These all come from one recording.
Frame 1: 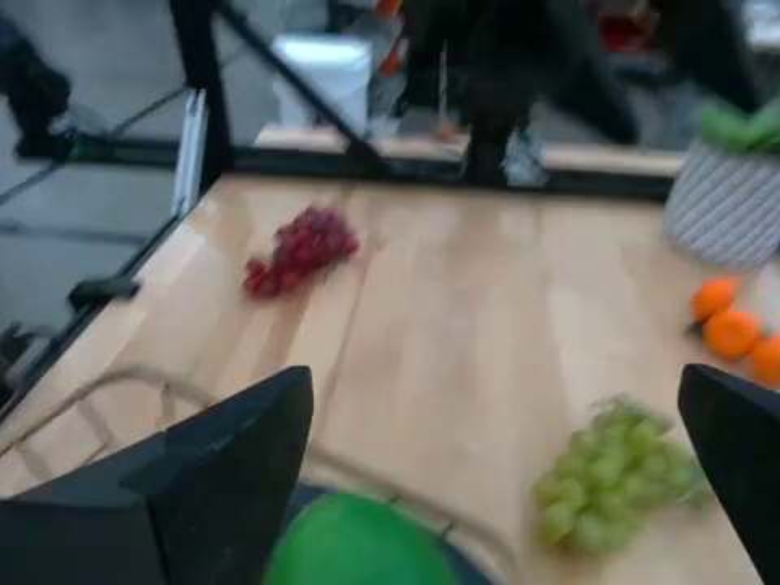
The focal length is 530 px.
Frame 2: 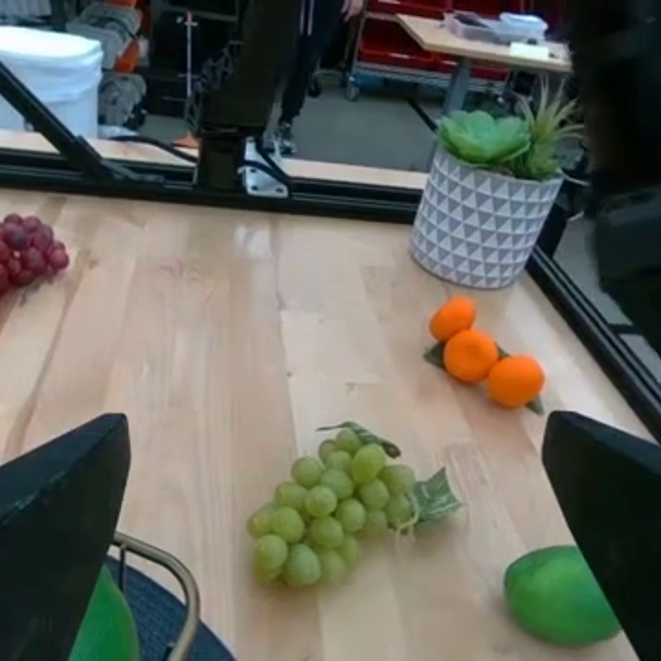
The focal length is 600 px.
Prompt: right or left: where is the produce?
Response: left

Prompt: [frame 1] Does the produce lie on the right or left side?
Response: right

